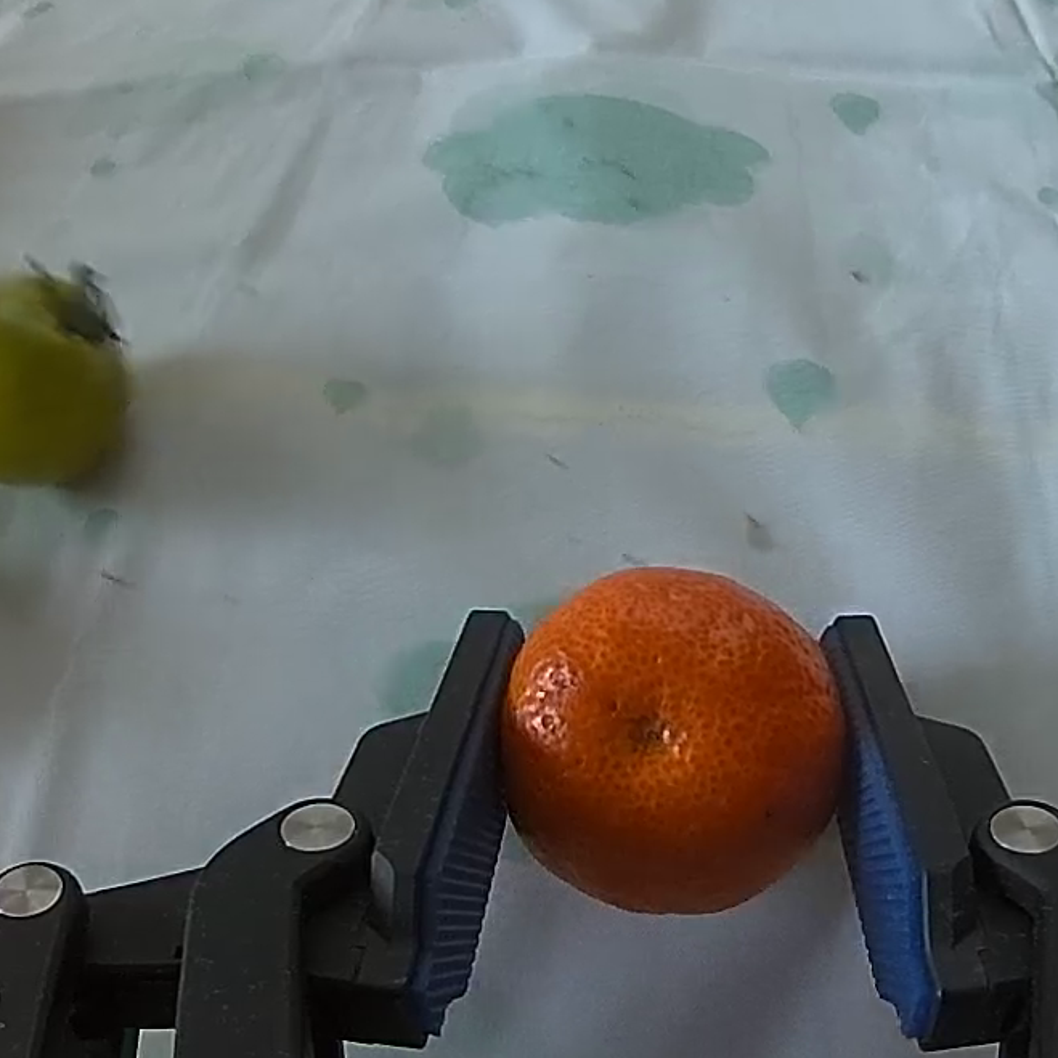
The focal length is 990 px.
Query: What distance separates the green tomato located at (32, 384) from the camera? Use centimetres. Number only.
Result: 13.6
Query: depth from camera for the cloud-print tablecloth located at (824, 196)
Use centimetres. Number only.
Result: 19.8
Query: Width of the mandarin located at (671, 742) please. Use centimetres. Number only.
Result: 3.6
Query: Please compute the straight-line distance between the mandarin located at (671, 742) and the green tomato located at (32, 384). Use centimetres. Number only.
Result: 11.6
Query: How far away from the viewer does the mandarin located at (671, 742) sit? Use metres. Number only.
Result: 0.092
